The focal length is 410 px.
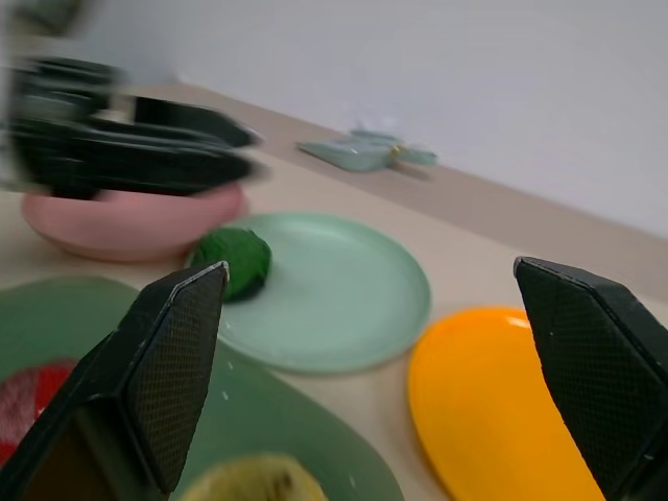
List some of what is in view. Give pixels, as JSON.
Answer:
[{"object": "pink plate", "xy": [114, 224]}]

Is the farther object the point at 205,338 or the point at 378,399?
the point at 378,399

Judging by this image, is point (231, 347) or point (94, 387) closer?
point (94, 387)

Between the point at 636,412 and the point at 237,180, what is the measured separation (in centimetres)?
15.9

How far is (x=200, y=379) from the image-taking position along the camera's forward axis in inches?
3.23

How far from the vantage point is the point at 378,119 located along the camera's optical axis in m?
0.67

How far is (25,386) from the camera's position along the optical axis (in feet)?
0.57

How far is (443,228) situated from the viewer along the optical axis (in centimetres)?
46.3

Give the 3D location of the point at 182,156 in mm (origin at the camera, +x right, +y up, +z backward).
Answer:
(-60, 38, -166)

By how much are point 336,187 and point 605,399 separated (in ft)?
1.52

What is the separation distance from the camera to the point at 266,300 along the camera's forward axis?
0.32 metres

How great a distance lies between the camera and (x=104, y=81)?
0.19 meters

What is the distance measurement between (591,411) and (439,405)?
19.3 centimetres

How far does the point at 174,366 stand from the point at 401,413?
20.7cm

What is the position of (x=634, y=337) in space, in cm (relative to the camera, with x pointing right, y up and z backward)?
(4.6, -1.4, -6.2)

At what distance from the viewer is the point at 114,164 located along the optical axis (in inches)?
6.41

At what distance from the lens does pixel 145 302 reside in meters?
0.07

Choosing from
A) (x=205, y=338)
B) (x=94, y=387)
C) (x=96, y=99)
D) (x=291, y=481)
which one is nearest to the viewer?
(x=94, y=387)
